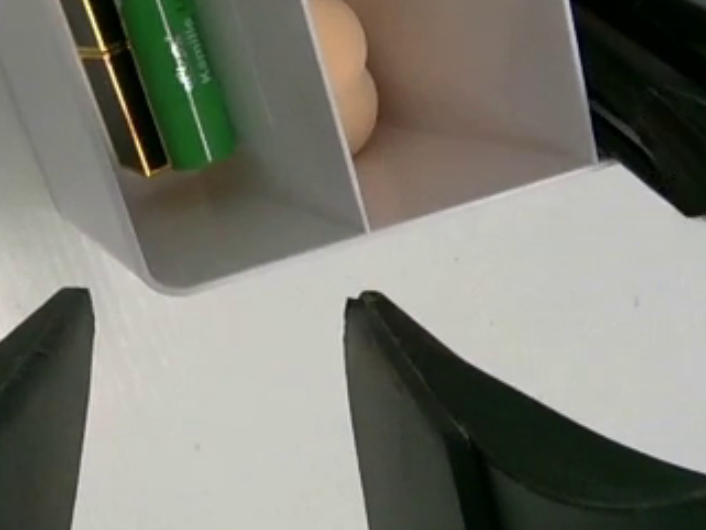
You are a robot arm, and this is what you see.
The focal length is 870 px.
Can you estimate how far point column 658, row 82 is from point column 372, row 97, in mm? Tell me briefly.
Around 75 millimetres.
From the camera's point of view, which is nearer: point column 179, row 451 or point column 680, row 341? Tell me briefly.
It's point column 179, row 451.
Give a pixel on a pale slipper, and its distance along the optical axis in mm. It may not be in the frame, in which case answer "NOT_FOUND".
NOT_FOUND
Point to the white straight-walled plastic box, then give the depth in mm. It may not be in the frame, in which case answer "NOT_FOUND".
column 174, row 249, 216 millimetres
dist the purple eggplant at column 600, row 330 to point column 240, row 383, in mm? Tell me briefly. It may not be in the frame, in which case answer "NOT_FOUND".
NOT_FOUND
